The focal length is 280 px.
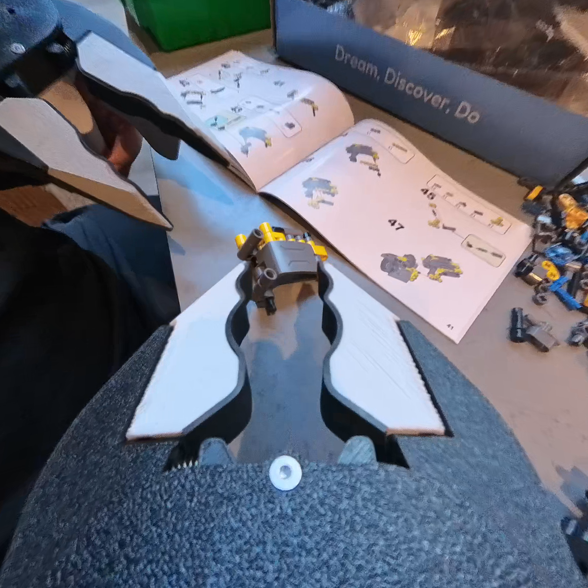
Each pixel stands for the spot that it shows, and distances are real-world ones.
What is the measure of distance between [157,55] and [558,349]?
1.542 ft

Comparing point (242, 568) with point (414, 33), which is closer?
point (242, 568)

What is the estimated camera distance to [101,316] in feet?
0.700

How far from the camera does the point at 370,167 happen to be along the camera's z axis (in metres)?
0.229

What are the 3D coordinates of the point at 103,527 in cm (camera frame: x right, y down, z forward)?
(-3.1, 3.7, 4.4)

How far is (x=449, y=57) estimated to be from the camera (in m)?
0.240

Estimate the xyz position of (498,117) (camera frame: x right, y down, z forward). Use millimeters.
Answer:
(162, -142, 227)

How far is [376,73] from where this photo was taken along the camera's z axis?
26.4 cm

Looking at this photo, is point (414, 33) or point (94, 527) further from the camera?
point (414, 33)

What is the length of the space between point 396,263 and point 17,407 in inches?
9.51

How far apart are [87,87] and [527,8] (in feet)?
1.079

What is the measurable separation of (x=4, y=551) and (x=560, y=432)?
0.294m

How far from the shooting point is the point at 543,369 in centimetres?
17.4

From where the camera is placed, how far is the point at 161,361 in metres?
0.078

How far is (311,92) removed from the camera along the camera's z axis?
0.253m

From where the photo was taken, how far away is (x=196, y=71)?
0.299 m

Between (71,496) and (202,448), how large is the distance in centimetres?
2.3

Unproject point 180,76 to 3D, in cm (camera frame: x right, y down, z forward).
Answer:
(-12.2, -23.3, 29.4)

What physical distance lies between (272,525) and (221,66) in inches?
15.48

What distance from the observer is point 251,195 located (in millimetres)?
228
